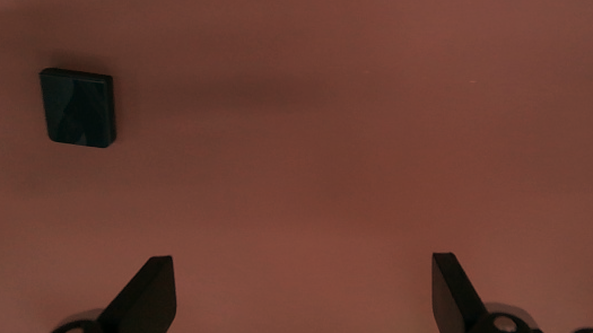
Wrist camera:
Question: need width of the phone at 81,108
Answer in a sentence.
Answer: In reality, the phone at 81,108 is 7.6 cm wide.

